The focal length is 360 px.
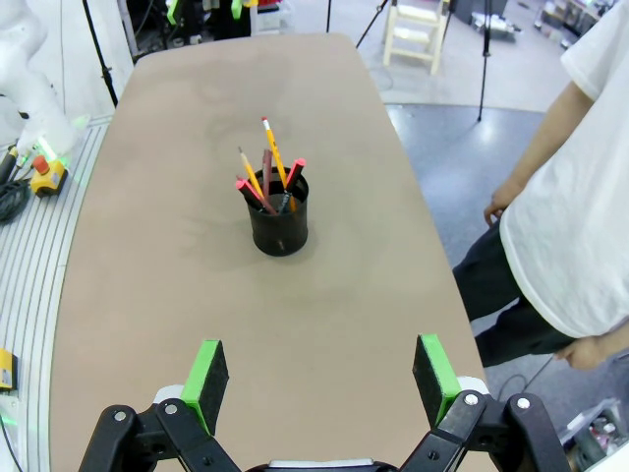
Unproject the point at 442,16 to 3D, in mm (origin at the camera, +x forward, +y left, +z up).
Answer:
(2156, -957, 1720)

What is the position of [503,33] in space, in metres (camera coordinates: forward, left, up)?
(3.066, -2.098, 2.359)

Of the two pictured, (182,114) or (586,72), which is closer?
(586,72)

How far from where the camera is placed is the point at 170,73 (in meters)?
0.78

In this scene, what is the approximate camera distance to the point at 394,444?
0.37 meters

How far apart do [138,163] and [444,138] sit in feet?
6.50

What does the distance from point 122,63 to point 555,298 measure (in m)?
2.23

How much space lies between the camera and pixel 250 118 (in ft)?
2.21

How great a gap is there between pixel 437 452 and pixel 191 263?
1.539 ft

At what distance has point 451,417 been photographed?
0.09 metres

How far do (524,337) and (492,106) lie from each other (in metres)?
2.25

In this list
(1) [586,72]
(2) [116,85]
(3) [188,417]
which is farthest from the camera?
(2) [116,85]

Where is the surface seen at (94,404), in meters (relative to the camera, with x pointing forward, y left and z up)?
(0.378, 0.292, -0.209)

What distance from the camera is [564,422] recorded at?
1.16 metres

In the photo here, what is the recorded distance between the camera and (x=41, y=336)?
55.0cm

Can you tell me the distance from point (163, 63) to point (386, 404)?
36.74 inches

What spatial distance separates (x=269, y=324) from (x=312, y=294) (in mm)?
70

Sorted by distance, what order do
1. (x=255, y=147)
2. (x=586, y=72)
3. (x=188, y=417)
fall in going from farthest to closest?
1. (x=255, y=147)
2. (x=586, y=72)
3. (x=188, y=417)

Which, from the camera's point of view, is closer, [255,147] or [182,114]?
[255,147]

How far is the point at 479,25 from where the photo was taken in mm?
3058

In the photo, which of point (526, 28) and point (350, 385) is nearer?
point (350, 385)

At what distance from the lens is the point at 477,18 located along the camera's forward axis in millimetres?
3064

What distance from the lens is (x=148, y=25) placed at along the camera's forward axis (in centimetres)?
276.9
